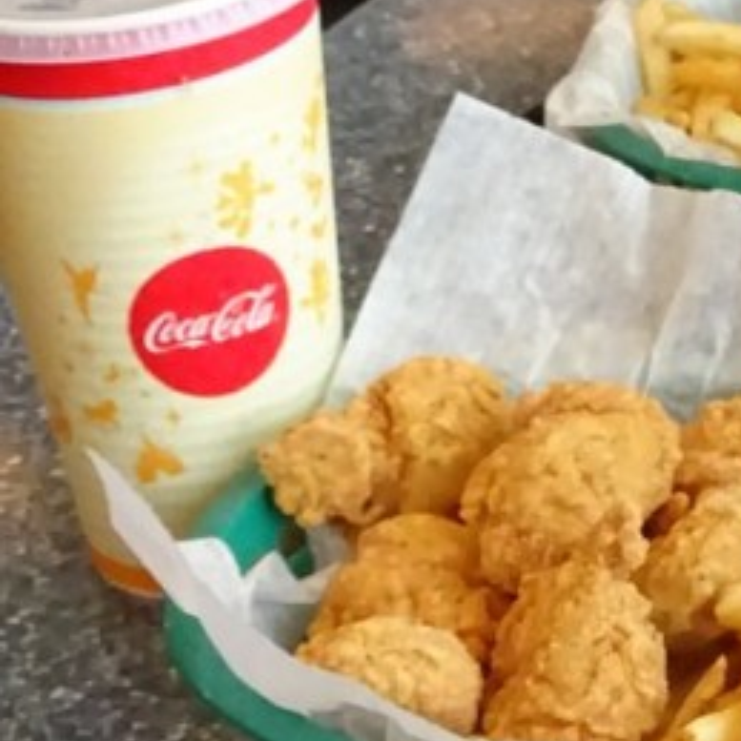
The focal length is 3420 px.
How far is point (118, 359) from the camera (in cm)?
74.6
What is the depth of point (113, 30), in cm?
71.0
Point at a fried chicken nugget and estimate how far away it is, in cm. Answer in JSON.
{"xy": [570, 490], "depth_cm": 72.5}
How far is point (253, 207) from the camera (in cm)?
74.4
